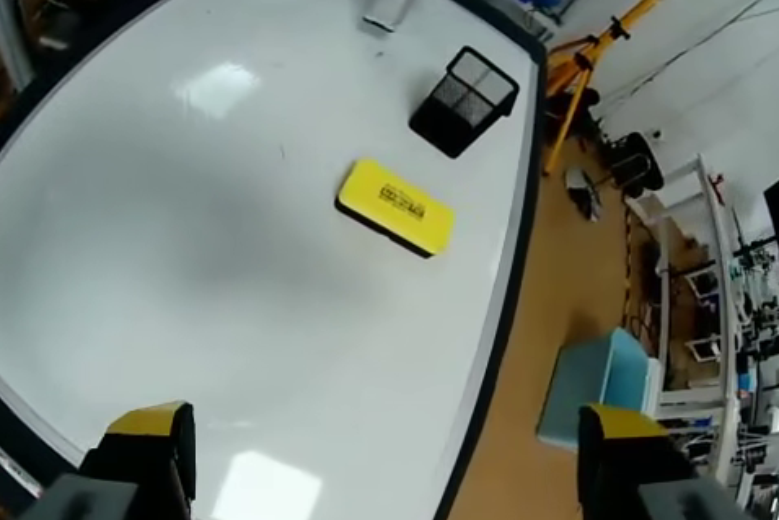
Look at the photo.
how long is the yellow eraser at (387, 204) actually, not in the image 11.1 cm
